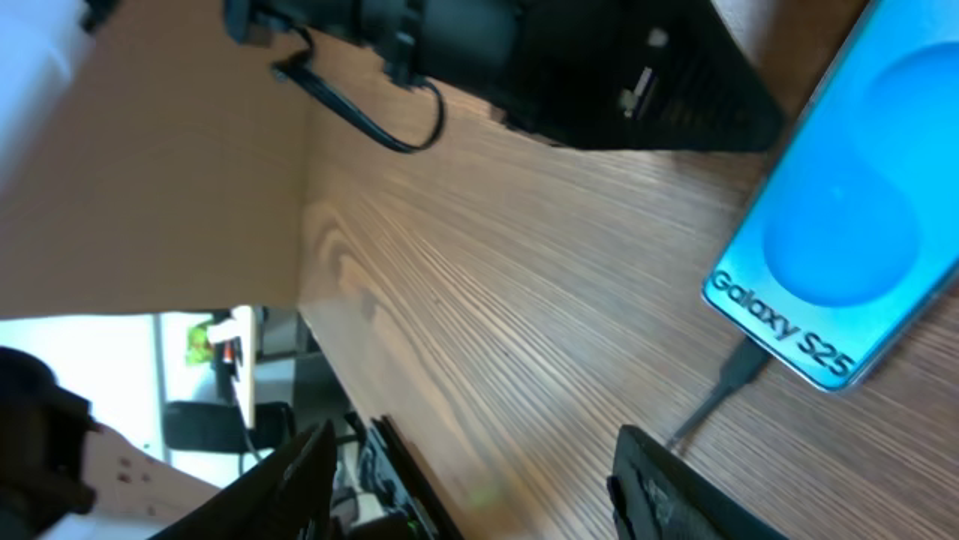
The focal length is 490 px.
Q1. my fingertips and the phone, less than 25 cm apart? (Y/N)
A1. Y

